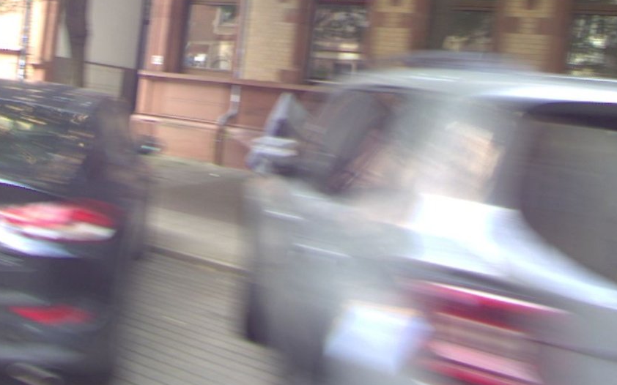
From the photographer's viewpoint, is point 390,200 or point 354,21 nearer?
point 390,200

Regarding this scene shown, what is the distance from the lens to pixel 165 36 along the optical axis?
13.4 m

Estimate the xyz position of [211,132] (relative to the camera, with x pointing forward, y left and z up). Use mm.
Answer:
(12916, 1775, 1040)

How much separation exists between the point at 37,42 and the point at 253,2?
5.48 meters

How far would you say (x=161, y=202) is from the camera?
8.81 m

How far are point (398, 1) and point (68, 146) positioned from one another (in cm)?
906

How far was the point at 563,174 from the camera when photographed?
170cm

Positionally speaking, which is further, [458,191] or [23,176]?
[23,176]

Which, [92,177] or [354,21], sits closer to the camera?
[92,177]

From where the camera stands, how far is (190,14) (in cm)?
1367

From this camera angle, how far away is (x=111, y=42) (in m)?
16.7

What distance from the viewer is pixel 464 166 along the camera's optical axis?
1800 millimetres

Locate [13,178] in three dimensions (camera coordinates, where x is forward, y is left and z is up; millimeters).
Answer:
(2807, 1192, 46)

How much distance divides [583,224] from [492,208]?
0.19 m

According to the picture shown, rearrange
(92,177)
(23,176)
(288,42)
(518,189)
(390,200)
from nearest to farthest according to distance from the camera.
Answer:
(518,189) < (390,200) < (23,176) < (92,177) < (288,42)

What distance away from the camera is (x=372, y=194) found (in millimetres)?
2289

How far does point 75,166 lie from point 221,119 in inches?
385

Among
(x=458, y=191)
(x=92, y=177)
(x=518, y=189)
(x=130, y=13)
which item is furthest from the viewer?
(x=130, y=13)

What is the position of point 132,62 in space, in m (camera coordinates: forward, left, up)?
(17.50, 4.41, 3.10)

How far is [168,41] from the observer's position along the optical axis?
44.2ft

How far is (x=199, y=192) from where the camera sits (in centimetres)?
963

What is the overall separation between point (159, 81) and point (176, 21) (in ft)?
3.84

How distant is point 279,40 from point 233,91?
1.27 meters
